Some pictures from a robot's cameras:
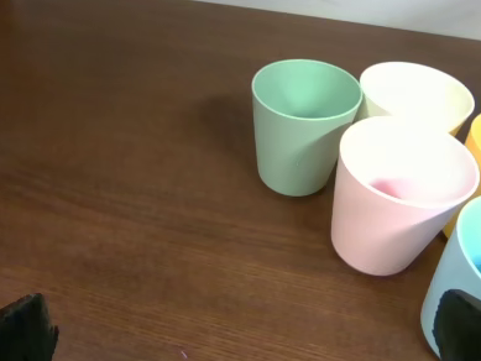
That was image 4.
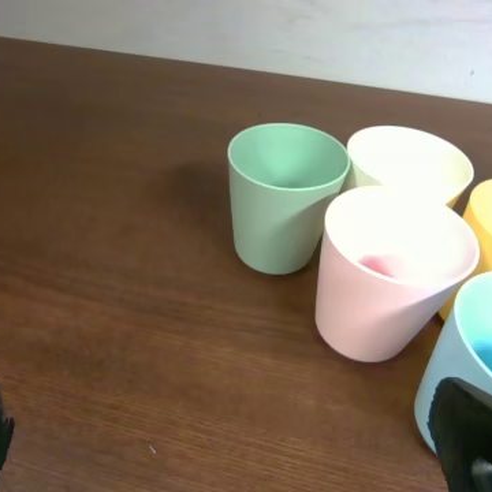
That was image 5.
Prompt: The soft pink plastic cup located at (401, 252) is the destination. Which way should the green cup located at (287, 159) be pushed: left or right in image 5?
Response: Right

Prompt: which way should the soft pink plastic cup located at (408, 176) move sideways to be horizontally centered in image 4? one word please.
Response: Left

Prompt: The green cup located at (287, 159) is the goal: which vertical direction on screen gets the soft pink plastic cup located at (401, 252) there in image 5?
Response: Up

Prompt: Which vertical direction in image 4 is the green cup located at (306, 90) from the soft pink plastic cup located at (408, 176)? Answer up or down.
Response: Up

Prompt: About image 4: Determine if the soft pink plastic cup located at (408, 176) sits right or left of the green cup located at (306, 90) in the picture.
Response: Right

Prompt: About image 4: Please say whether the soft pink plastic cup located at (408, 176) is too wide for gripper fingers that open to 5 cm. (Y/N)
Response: Y

